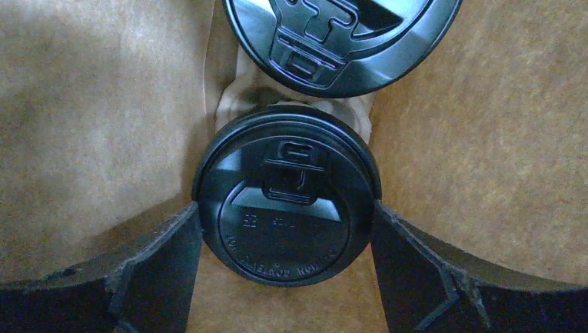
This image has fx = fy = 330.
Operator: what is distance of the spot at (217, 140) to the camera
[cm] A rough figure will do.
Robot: 13 centimeters
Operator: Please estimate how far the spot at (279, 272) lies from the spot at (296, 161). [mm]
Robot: 55 millimeters
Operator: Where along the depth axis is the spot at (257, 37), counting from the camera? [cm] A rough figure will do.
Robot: 11 centimeters
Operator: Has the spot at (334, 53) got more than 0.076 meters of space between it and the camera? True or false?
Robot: true
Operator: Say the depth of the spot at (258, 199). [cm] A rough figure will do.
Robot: 14 centimeters
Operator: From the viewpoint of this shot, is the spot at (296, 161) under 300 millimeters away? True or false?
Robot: true
